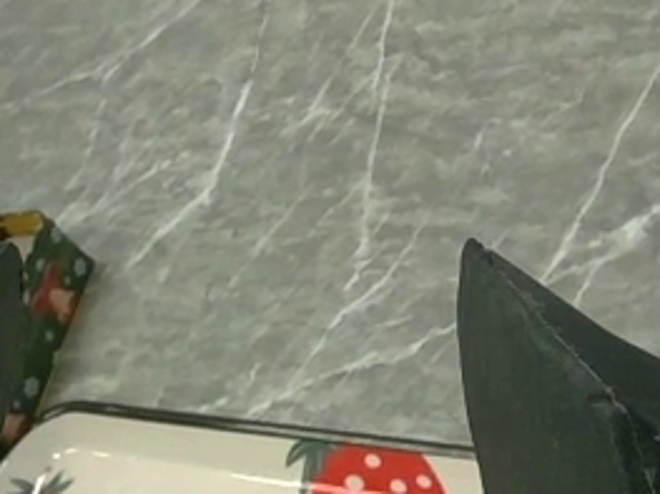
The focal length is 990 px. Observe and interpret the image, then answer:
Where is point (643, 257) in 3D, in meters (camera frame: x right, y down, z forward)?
(0.144, 0.004, 0.468)

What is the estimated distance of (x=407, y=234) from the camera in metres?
0.535

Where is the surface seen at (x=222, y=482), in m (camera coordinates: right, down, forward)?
(-0.054, 0.115, 0.494)

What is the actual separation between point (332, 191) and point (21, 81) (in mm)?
352

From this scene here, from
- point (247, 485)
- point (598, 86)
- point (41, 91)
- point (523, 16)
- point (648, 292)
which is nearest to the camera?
point (648, 292)

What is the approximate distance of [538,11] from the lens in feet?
1.913

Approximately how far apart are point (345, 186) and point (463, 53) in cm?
10.9

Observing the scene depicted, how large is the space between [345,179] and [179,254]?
4.41 inches

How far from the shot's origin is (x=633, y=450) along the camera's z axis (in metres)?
0.080

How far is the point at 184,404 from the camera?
0.535 meters

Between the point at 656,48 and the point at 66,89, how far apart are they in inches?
17.53

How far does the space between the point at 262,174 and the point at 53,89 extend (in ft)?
0.824

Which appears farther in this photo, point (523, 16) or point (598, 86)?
point (523, 16)

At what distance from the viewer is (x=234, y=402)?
52.2 centimetres

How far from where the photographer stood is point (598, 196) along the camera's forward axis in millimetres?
495

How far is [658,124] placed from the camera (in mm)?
504

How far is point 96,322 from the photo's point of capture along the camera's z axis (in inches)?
23.55

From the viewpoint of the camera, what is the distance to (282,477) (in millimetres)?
480

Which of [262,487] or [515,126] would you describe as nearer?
[262,487]

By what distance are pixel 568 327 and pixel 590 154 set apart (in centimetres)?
42.0

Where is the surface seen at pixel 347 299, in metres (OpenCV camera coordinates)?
(0.008, 0.027, 0.528)

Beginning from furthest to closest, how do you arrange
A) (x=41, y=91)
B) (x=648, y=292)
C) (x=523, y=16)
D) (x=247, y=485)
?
(x=41, y=91) → (x=523, y=16) → (x=247, y=485) → (x=648, y=292)

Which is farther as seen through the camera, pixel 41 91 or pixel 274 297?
pixel 41 91
